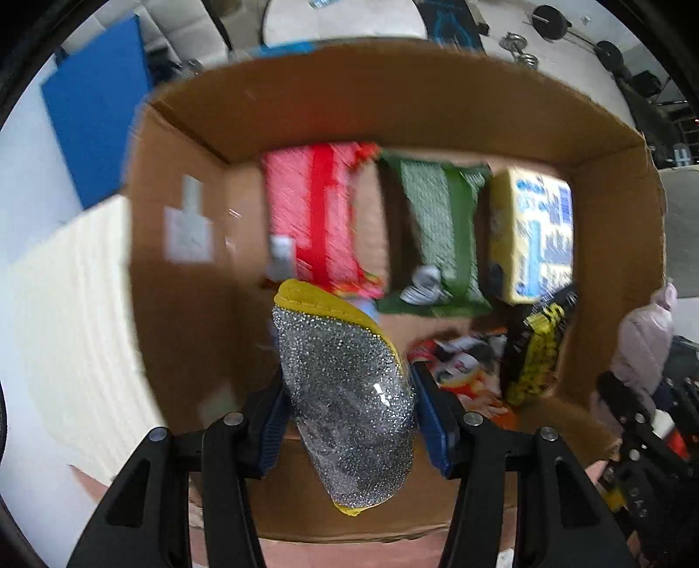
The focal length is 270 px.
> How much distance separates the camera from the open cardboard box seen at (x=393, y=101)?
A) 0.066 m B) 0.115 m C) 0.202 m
B)
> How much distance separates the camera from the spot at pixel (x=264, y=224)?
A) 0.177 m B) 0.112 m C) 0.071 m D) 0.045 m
A)
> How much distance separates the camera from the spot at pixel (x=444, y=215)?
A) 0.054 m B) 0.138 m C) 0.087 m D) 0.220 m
B)
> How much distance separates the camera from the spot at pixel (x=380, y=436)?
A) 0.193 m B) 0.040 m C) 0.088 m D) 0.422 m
C)
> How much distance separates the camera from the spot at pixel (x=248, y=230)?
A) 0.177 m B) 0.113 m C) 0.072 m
A)
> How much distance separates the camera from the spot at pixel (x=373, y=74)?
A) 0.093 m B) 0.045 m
A)
